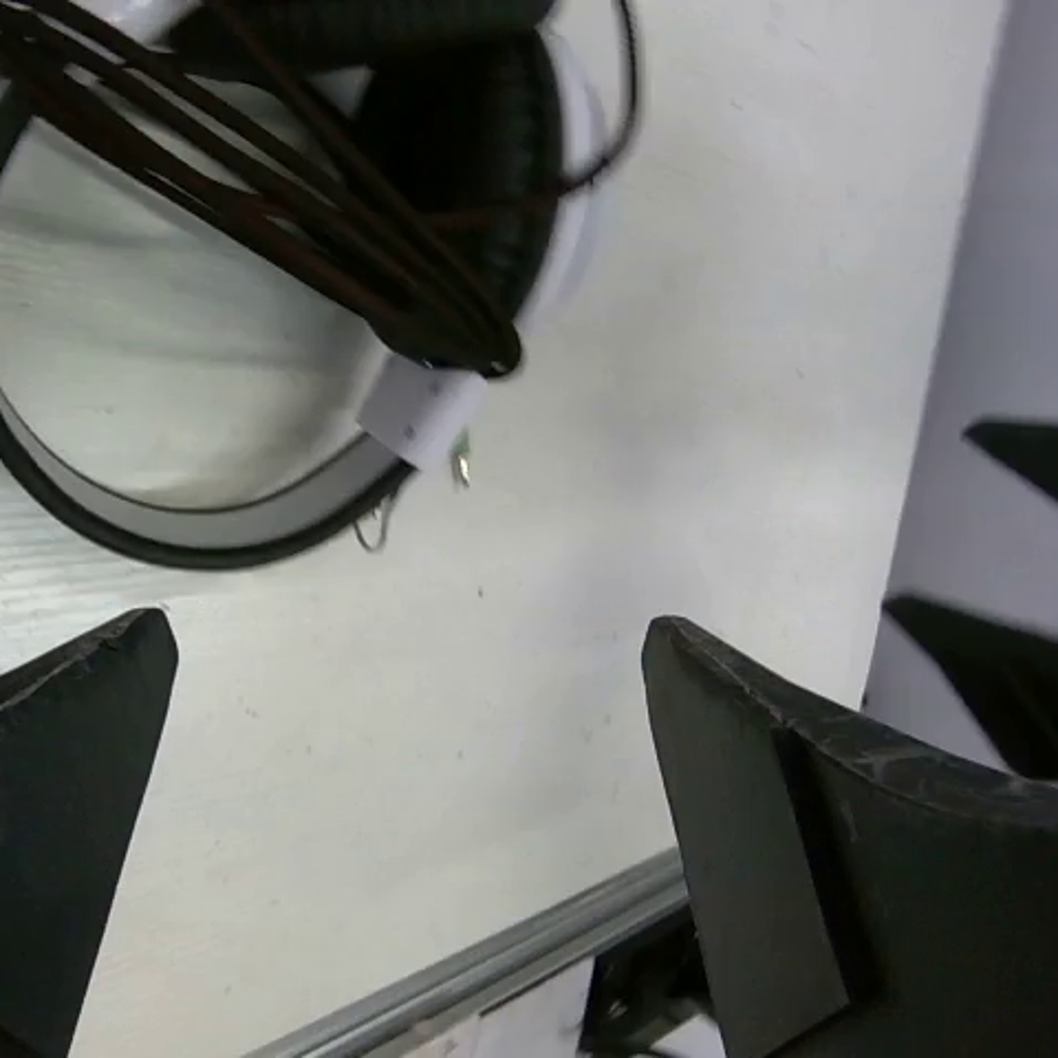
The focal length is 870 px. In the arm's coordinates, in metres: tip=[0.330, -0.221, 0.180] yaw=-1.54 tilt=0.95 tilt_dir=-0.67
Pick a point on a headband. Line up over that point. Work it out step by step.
Headband: at (122, 497)
Where the gripper would land: (109, 524)
Error right in the image ≈ 0.014 m
Error up in the image ≈ 0.004 m
Image right, in the arm's axes = (cos(yaw), sin(yaw)) = (cos(-1.54), sin(-1.54)) = (0.031, -1.000)
Image up, in the arm's axes = (-sin(yaw), cos(yaw)) = (1.000, 0.031)
Move = error right * image right + error up * image up = 0.014 * (0.031, -1.000) + 0.004 * (1.000, 0.031) = (0.004, -0.014) m
New position = tip + move = (0.330, -0.221) + (0.004, -0.014) = (0.334, -0.235) m
Distance to move = sqrt(0.004^2 + (-0.014)^2) = 0.015 m
Lined up already (within 0.02 m)? 0.015 < 0.02, so yes
